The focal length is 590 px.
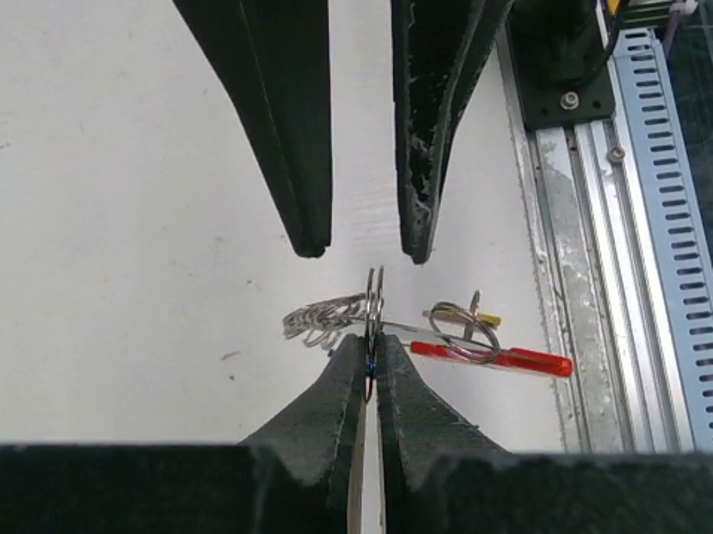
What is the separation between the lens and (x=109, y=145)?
0.481m

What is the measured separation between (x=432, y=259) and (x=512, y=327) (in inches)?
3.03

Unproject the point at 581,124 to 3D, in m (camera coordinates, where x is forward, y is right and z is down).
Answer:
(0.444, 0.173, -0.110)

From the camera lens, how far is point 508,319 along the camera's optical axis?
0.421 metres

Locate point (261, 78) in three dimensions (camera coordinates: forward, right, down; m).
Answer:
(0.096, -0.015, -0.031)

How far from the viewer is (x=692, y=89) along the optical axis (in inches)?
17.33

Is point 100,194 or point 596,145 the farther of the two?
point 100,194

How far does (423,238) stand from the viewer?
116 mm

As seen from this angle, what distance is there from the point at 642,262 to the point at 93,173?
0.433m

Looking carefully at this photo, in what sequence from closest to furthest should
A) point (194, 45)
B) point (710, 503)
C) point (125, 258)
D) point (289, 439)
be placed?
point (710, 503)
point (289, 439)
point (125, 258)
point (194, 45)

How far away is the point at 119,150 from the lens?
1.572ft

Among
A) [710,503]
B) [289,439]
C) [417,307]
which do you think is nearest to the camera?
[710,503]

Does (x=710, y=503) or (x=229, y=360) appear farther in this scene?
(x=229, y=360)

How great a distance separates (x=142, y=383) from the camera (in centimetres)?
44.0

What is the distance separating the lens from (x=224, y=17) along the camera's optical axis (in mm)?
90

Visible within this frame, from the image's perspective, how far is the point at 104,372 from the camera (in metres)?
0.445

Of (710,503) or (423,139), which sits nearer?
(710,503)

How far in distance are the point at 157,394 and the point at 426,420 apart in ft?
1.279

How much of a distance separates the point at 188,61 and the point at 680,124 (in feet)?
1.297

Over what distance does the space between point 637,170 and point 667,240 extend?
57 millimetres

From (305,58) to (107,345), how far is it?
15.47 inches

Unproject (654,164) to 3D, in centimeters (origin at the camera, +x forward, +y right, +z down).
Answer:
(43.2, 22.5, -7.8)

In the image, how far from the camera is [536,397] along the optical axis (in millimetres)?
408
